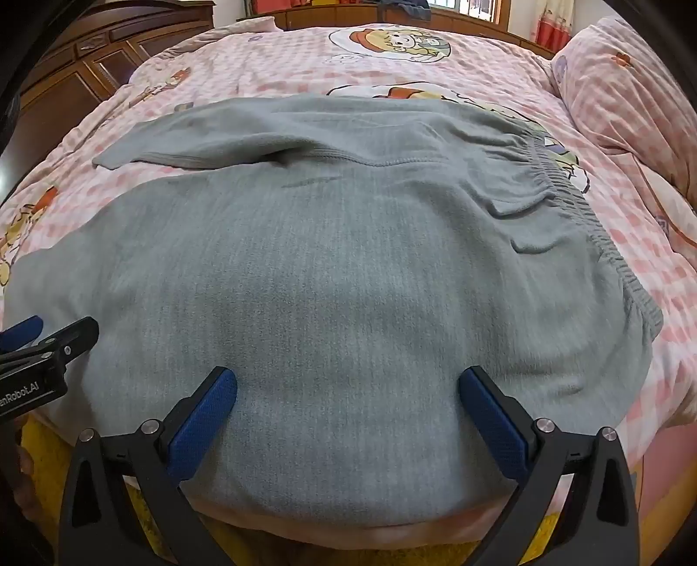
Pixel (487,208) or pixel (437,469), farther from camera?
Pixel (487,208).
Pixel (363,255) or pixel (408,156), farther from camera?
Pixel (408,156).
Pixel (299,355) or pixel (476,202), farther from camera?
Pixel (476,202).
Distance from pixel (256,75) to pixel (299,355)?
Around 53.1 centimetres.
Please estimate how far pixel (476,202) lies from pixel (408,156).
Around 5.2 centimetres.
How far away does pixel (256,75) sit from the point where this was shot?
Around 36.0 centimetres.
